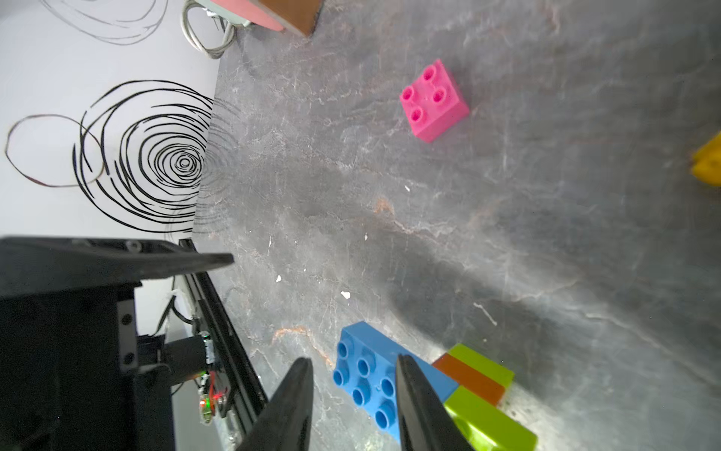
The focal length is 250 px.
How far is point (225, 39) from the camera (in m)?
0.42
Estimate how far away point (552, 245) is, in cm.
12.8
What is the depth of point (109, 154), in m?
0.49
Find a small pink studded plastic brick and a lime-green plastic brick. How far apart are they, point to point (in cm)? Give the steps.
Small pink studded plastic brick: pixel (432, 100), depth ~ 15.2 cm
Lime-green plastic brick: pixel (484, 365), depth ~ 13.8 cm
Offset across the image ~ 14.4 cm
Depth offset = 15.2 - 13.8 = 1.4 cm
Straight-line distance = sqrt(offset across the image**2 + depth offset**2) = sqrt(14.4**2 + 1.4**2) = 14.5 cm
